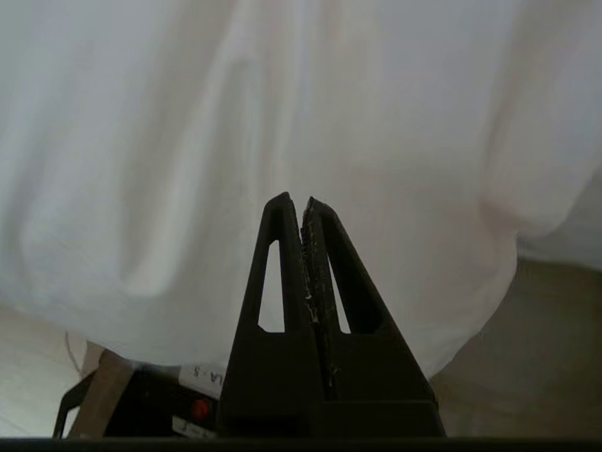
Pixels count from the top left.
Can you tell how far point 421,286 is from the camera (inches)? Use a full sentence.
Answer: Looking through the camera, point 421,286 is about 8 inches away.
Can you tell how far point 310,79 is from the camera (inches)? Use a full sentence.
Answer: Looking through the camera, point 310,79 is about 7 inches away.
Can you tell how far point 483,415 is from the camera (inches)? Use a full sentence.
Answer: Looking through the camera, point 483,415 is about 28 inches away.
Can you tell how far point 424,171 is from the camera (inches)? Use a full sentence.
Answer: Looking through the camera, point 424,171 is about 7 inches away.
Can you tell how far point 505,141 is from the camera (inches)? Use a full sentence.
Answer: Looking through the camera, point 505,141 is about 7 inches away.
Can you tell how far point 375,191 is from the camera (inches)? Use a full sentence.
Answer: Looking through the camera, point 375,191 is about 8 inches away.
